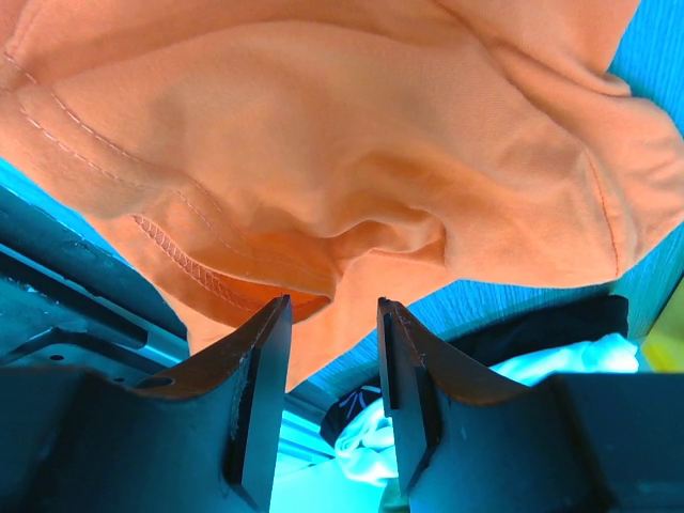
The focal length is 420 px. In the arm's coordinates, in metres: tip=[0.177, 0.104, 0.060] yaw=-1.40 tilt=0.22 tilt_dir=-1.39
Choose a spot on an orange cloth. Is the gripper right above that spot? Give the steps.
Orange cloth: at (338, 155)
Where the gripper would land: (320, 247)
Error right in the image ≈ 0.008 m
Error up in the image ≈ 0.041 m
Image right, in the arm's axes = (cos(yaw), sin(yaw)) = (cos(-1.40), sin(-1.40)) = (0.170, -0.985)
Image up, in the arm's axes = (-sin(yaw), cos(yaw)) = (0.985, 0.170)
Move = error right × image right + error up × image up = 0.008 × (0.170, -0.985) + 0.041 × (0.985, 0.170) = (0.042, -0.001) m
Target = tip + move = (0.177, 0.104) + (0.042, -0.001) = (0.219, 0.103) m
Length of the move = √(0.042² + (-0.001)²) = 0.042 m
Lined up (within 0.02 m)? 0.042 ≥ 0.02, so no
